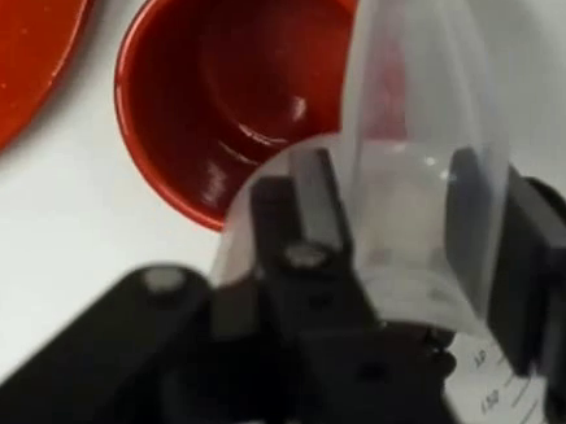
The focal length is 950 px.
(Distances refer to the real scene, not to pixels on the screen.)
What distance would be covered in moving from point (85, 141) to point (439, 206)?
0.26 meters

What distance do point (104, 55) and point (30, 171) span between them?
6.5 cm

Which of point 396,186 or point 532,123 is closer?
point 396,186

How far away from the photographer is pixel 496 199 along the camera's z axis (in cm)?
15.3

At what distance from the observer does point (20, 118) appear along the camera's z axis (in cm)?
38.0

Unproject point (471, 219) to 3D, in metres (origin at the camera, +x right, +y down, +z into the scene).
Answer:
(0.030, 0.001, 0.155)

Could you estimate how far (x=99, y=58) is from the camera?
38.7 cm

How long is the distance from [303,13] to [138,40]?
2.88 inches

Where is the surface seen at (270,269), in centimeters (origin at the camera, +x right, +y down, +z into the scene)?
(-0.2, 0.7, 12.9)

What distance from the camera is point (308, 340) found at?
0.11 m

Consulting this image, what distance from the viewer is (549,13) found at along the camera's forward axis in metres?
0.35

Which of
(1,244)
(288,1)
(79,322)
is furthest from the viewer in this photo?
(1,244)

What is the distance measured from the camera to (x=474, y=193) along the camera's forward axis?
6.13 inches

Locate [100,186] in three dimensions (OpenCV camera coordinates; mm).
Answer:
(-79, -11, 406)

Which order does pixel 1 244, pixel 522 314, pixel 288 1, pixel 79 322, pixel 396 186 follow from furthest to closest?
pixel 1 244 > pixel 288 1 > pixel 396 186 > pixel 522 314 > pixel 79 322

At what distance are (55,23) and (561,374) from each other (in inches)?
11.42

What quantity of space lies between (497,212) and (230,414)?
5.2 cm

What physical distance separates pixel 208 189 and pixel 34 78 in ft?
0.35

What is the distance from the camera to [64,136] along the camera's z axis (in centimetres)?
40.2

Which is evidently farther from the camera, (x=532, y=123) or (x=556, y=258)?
(x=532, y=123)

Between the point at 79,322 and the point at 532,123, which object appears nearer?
the point at 79,322

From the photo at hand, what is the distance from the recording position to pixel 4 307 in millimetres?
434

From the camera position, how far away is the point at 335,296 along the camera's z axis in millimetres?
121
